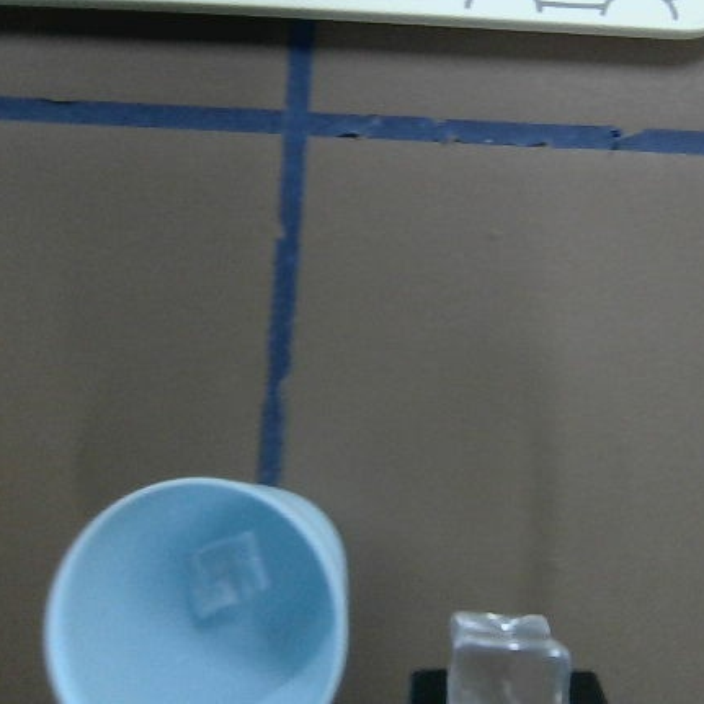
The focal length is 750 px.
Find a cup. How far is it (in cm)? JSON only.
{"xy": [195, 613], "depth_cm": 25.9}
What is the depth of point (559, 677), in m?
0.150
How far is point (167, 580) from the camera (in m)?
0.248
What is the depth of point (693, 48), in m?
0.304
